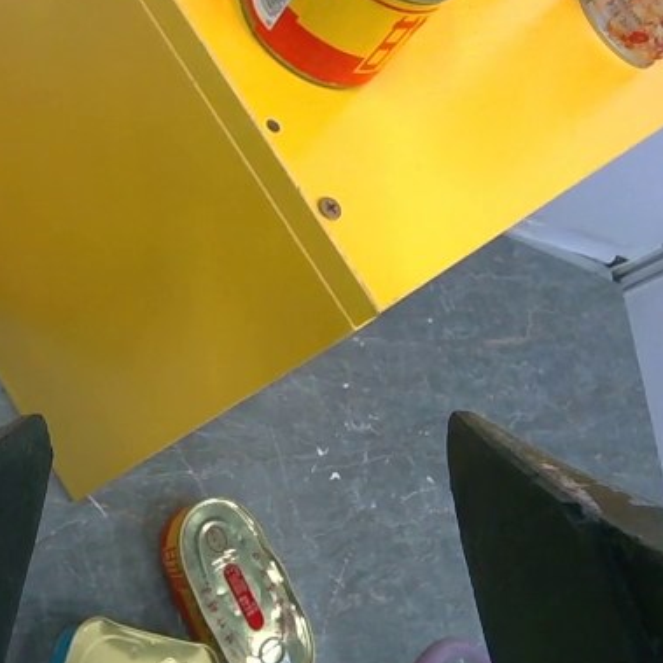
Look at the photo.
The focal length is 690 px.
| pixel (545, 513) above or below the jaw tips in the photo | below |
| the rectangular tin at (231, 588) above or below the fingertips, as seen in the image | below |
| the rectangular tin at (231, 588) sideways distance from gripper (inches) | 0.5 to the left |
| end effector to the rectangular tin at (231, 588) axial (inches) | 3.5 |
